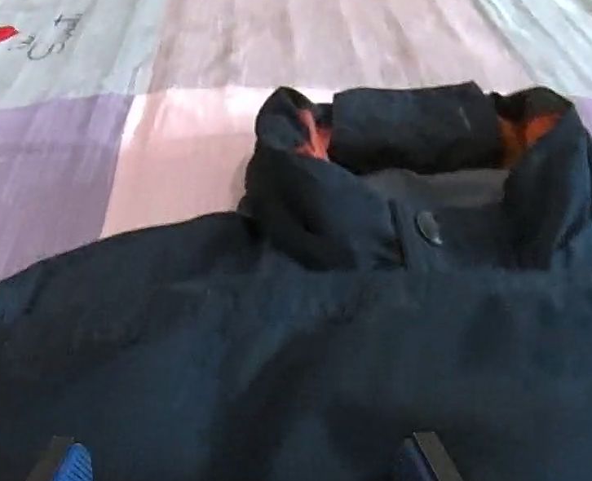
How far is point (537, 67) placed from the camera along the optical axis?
1.218 ft

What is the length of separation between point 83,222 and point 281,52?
19.3 cm

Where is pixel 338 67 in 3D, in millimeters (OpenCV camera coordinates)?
(31, -119, 367)

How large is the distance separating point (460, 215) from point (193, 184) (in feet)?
0.461

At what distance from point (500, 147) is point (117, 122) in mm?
226

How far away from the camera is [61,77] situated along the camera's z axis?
1.186 ft

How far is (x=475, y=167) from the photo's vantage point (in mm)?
270

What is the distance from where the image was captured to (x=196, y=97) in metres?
0.344

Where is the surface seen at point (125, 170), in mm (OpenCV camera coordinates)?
(-95, -40, 298)

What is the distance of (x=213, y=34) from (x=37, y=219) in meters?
0.206

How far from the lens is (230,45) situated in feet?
1.270

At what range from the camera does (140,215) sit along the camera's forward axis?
0.275m

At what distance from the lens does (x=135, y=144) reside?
0.313 metres

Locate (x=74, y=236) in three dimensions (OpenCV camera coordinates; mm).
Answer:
(-112, -3, 265)

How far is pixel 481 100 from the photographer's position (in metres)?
0.277

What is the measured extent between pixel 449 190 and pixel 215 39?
236mm

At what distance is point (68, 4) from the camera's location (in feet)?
1.436
